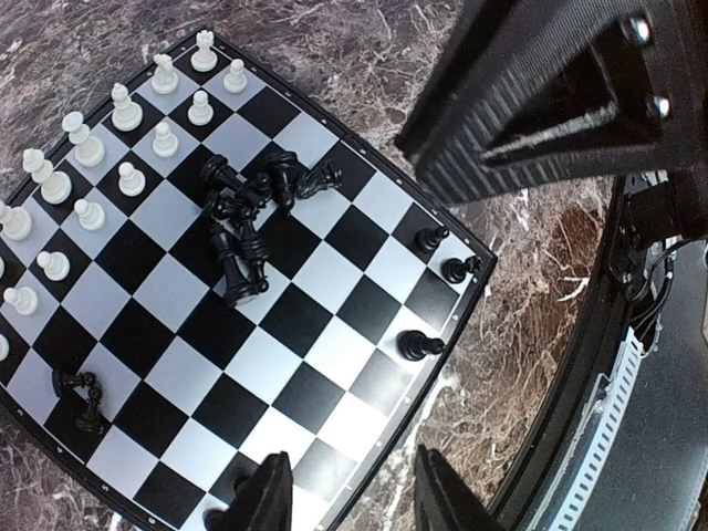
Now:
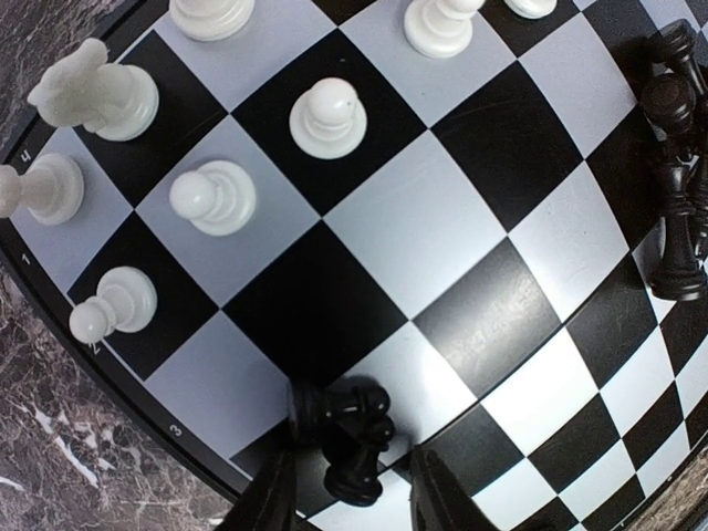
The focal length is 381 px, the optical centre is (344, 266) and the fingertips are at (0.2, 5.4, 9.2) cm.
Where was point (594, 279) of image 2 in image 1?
[189, 308]
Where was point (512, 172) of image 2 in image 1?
[129, 268]
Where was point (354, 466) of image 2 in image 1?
[87, 412]
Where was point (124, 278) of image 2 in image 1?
out of view
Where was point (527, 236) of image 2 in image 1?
[142, 295]
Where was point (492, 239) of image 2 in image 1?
[124, 300]
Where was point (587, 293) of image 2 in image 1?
[186, 316]
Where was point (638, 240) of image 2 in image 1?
[216, 281]
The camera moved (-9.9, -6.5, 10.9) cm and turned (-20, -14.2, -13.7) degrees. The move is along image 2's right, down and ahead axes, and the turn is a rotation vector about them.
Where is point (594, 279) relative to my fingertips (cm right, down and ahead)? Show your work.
Same point in image 1: (189, 308)
Lens distortion: too large to triangulate
Depth by eye ≈ 9.1 cm
Right of the camera ≈ 7.0 cm
Down from the camera ≈ 0.3 cm
Offset = (right, down, depth) − fingertips = (7.0, 0.3, 9.1) − (0.2, 5.4, 9.2) = (6.8, -5.1, -0.1) cm
Between the fingers? no
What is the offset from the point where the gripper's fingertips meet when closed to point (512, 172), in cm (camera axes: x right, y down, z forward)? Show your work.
Same point in image 1: (129, 268)
Lens distortion: too large to triangulate
Depth by eye ≈ 8.3 cm
Right of the camera ≈ 4.1 cm
Down from the camera ≈ -2.3 cm
Offset = (right, down, depth) − fingertips = (4.1, -2.3, 8.3) − (0.2, 5.4, 9.2) = (3.9, -7.7, -0.9) cm
Between the fingers? no
